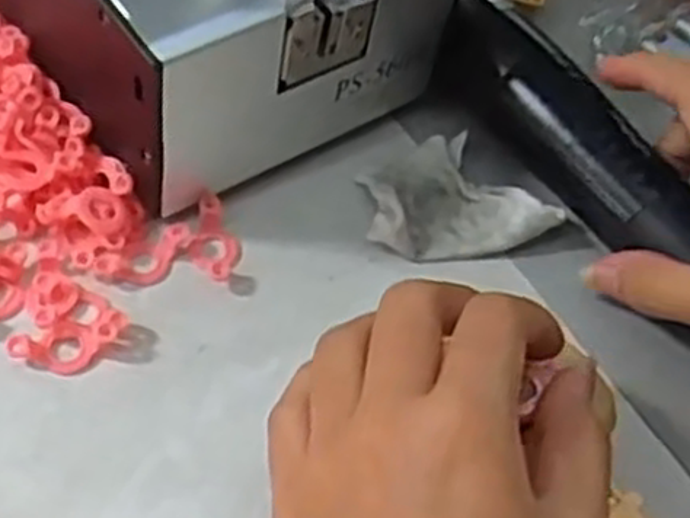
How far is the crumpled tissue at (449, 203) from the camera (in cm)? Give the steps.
Edge pixels: (368, 241), (565, 210)
Actual size ≈ 7.3 cm
Size in pixels = √((565 − 368)² + (241 − 210)²) = 199 px
Focal length ≈ 1030 px
Distance from the camera = focal length × actual size ÷ size in pixels = 1030 × 7.3 ÷ 199 = 37.8 cm
